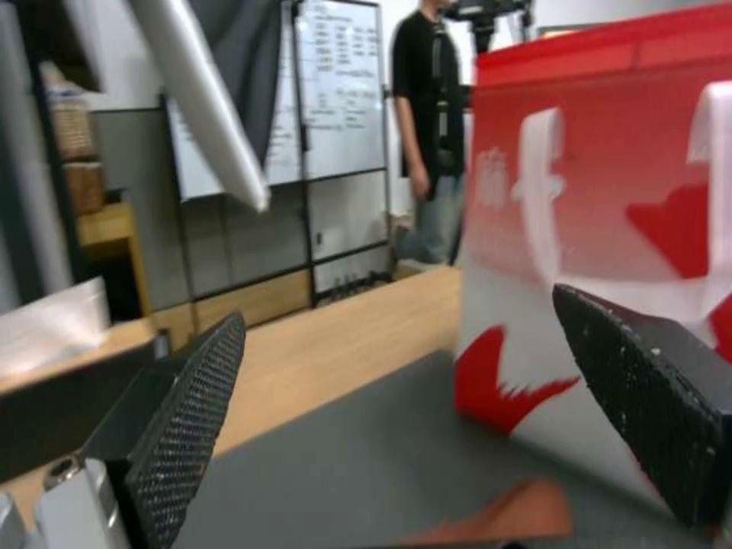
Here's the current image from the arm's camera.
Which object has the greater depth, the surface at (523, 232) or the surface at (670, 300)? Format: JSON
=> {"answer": "surface at (523, 232)"}
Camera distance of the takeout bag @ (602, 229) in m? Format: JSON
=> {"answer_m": 0.308}
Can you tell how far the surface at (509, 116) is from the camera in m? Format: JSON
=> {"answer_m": 0.350}
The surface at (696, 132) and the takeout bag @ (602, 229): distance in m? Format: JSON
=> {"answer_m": 0.076}
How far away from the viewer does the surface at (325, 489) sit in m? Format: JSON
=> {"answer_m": 0.342}
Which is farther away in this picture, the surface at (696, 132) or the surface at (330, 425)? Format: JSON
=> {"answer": "surface at (330, 425)"}
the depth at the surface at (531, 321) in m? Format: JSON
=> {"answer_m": 0.352}
